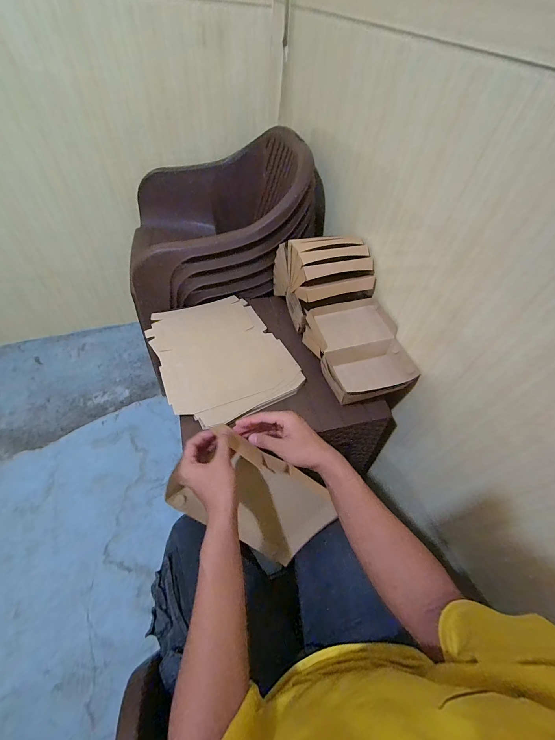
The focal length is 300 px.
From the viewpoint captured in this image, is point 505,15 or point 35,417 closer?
point 505,15

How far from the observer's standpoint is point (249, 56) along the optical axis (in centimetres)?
99.2

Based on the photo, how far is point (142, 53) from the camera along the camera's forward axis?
915mm

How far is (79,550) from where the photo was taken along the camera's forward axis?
960 millimetres

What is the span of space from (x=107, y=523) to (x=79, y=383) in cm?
64.8

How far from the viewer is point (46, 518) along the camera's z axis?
1.021 metres

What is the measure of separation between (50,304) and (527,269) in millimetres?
1701

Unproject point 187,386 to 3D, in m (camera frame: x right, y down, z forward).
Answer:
(-0.198, 0.036, 0.655)

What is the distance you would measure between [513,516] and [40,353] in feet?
5.900

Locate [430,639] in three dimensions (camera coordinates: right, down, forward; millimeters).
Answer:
(184, 323, 358)

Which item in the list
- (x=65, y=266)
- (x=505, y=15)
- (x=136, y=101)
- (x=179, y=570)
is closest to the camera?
(x=505, y=15)

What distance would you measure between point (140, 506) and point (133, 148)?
1.273 metres

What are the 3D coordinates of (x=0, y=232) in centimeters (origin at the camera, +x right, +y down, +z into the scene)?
(-104.6, -52.1, 113.1)

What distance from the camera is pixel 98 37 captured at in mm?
864

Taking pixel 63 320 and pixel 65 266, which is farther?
pixel 63 320

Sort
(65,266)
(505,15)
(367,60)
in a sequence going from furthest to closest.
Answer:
(65,266), (367,60), (505,15)

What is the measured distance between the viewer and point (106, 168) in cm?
109.0

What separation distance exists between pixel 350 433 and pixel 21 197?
1403mm

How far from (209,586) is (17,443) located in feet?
4.052

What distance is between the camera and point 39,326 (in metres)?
1.437

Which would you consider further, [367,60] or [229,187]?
[229,187]

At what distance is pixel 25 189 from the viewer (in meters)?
1.075

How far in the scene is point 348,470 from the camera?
44.3cm
